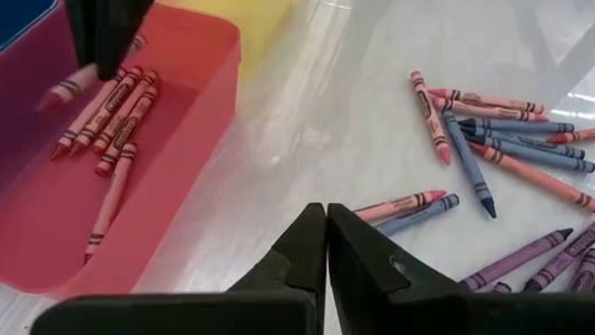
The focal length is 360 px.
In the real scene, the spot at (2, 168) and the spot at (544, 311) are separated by 28.9 cm, point to point.
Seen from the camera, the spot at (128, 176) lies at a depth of 24.1 cm.
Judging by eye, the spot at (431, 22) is 37.0 cm from the camera.
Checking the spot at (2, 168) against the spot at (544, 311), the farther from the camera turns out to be the spot at (2, 168).
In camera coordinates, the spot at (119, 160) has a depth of 24.4 cm.
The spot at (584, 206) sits 25.3 cm from the camera.
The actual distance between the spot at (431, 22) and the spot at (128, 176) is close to 32.5 cm.
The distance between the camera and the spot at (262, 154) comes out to 26.1 cm.
